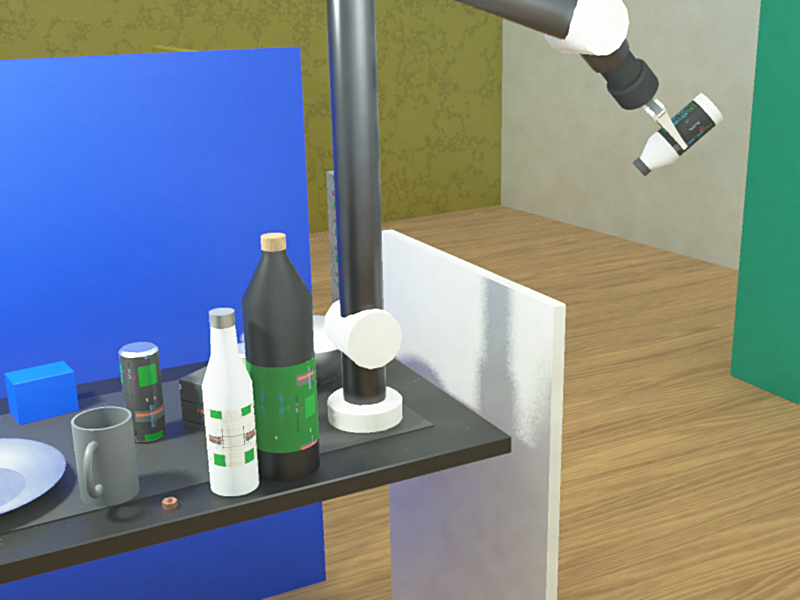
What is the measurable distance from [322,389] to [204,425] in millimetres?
216

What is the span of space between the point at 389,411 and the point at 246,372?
26.2cm

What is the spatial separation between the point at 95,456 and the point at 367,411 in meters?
0.38

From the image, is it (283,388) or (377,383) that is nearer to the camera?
(283,388)

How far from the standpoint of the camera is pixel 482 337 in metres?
1.54

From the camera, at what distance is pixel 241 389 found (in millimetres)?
1201

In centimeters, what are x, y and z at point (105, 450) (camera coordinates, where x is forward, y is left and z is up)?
(119.5, 35.4, -18.1)

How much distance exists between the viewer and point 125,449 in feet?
3.98

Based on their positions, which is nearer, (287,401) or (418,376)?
(287,401)

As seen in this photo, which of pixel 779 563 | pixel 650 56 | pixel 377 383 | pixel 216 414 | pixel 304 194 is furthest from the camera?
pixel 650 56

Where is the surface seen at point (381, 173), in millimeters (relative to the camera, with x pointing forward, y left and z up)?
(5639, 105, 718)

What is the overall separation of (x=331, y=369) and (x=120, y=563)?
2.553 ft

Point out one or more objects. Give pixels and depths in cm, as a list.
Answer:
- can (143, 390): 135.9 cm
- bottle (281, 365): 122.2 cm

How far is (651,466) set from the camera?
273.9 cm

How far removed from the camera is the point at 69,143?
68.82 inches

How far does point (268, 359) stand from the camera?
1220 mm

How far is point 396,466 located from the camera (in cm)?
131.4

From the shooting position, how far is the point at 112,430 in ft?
3.91
